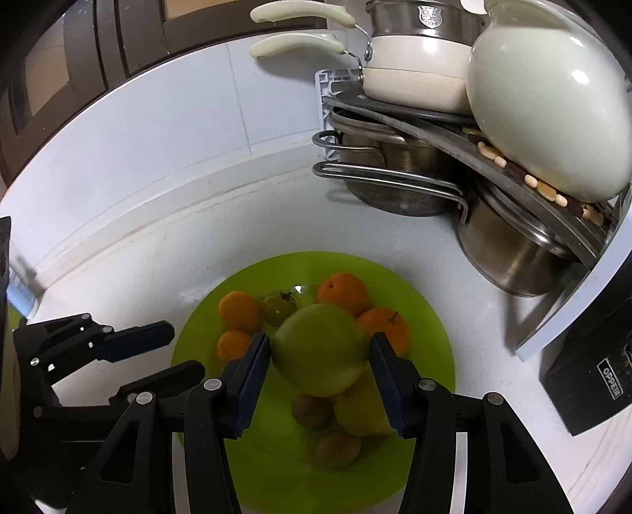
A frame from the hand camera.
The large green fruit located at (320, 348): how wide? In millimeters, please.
44 millimeters

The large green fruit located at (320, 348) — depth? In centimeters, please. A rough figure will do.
10 centimeters

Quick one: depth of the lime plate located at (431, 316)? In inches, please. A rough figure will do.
7 inches

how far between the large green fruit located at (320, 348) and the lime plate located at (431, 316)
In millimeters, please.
114 millimeters

